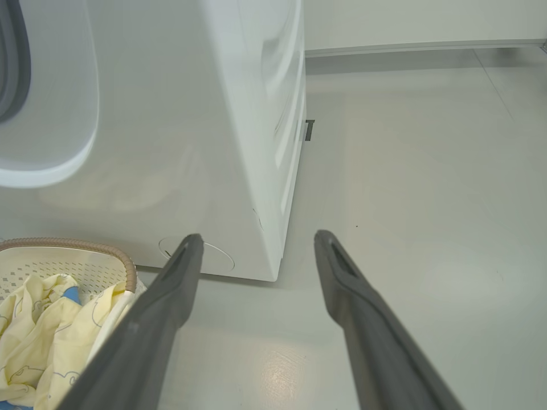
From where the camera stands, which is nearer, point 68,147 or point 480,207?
point 68,147

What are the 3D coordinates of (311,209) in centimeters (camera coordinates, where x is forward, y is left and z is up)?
(50.8, -6.7, -0.7)

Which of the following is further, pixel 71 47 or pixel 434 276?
pixel 434 276

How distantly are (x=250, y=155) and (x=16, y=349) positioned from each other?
371 millimetres

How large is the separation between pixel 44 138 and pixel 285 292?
34.5cm

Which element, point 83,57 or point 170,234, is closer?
point 83,57

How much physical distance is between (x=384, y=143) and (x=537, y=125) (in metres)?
0.30

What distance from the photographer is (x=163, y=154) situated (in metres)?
0.22

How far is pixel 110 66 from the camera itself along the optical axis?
0.17m

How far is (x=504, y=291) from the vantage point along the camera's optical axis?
38.6 cm

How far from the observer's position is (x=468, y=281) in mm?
400

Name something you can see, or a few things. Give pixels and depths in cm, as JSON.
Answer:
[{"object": "grey rubber gasket", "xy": [6, 85], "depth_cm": 21.3}, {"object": "white washing machine", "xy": [151, 142], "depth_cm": 21.6}]

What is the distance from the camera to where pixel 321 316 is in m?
0.39

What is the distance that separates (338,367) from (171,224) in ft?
0.87

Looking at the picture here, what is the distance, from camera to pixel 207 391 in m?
0.35

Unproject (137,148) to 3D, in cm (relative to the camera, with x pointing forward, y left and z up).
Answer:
(22.4, 11.1, 4.6)

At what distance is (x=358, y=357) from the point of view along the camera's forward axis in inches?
2.89

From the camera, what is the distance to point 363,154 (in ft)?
1.92
